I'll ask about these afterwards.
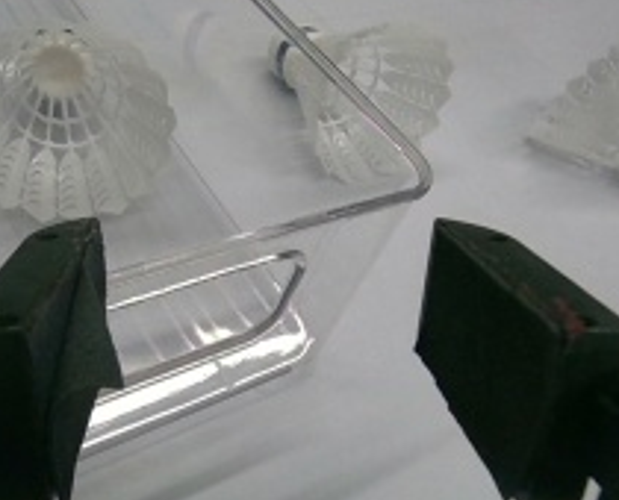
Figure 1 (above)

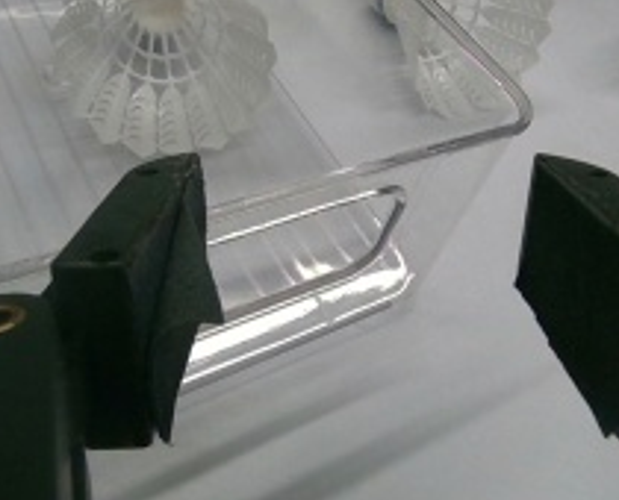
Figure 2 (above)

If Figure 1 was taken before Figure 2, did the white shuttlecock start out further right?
no
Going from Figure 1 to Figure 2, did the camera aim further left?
yes
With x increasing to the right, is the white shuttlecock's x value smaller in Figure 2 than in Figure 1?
no
